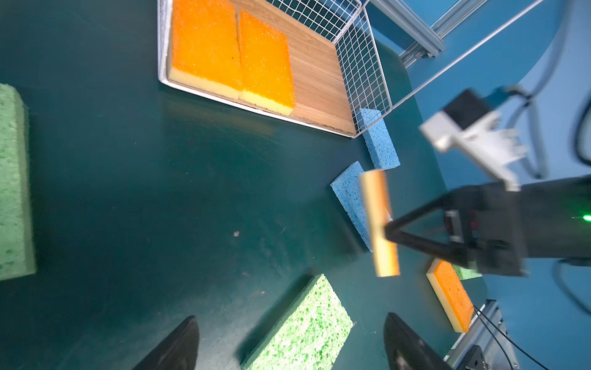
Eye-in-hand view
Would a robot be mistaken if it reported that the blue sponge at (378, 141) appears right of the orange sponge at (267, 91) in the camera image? no
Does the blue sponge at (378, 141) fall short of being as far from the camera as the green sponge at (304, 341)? no
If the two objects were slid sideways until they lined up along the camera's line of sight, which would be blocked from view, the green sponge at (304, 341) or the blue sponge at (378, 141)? the blue sponge
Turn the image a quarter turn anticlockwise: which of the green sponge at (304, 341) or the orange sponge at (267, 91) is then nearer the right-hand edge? the green sponge
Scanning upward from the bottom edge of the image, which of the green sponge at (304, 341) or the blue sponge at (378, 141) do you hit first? the green sponge
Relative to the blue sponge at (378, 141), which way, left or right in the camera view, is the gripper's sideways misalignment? left
